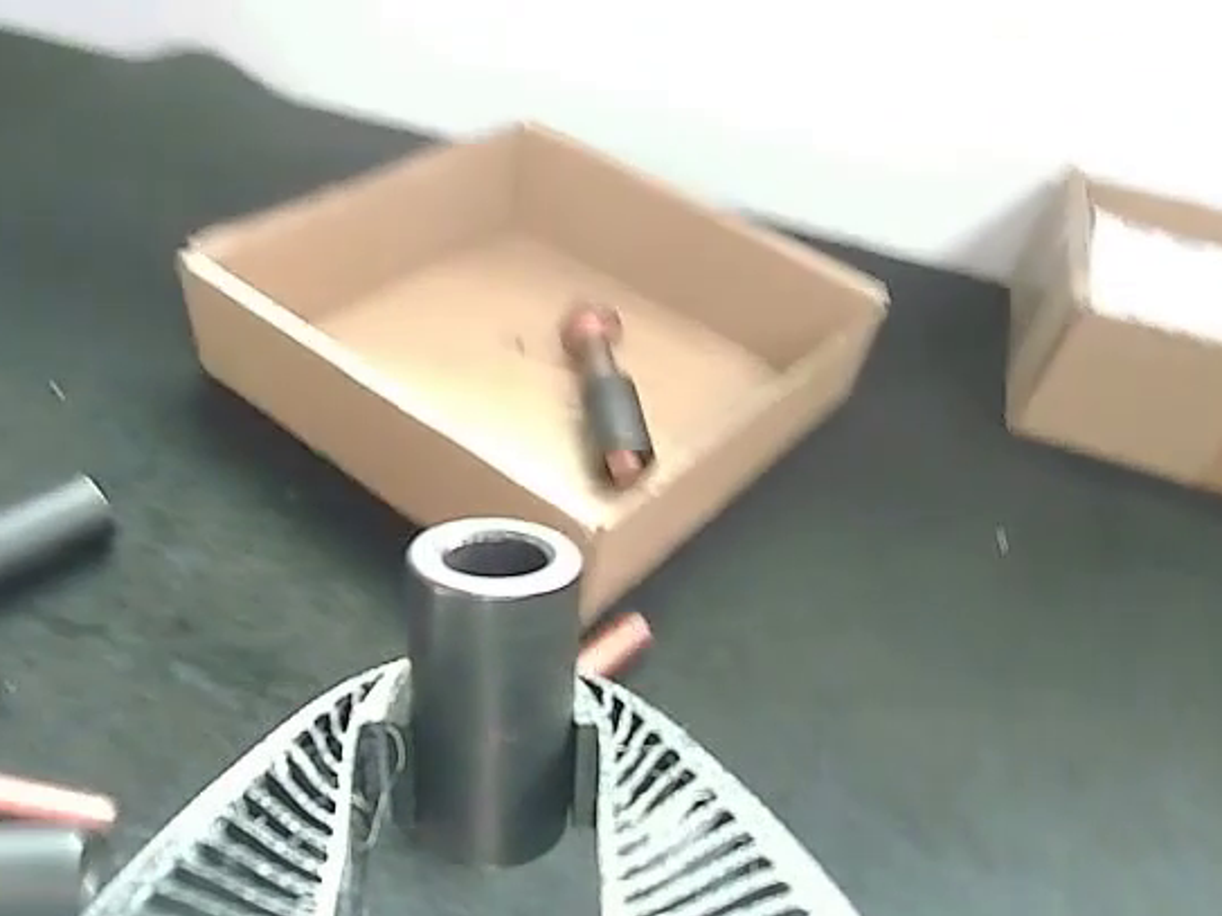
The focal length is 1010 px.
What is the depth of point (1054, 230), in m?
0.384
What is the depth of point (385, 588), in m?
0.268
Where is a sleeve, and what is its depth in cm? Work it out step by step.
Location: (496, 653)
Opposite edges: (413, 691), (573, 692)
Size in the image = √((573 − 413)² + (692 − 691)²) = 160 px
True size ≈ 1.9 cm
Depth = focal length × true size ÷ size in the image = 1010 × 1.9 ÷ 160 = 12.0 cm
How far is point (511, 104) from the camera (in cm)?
46.2
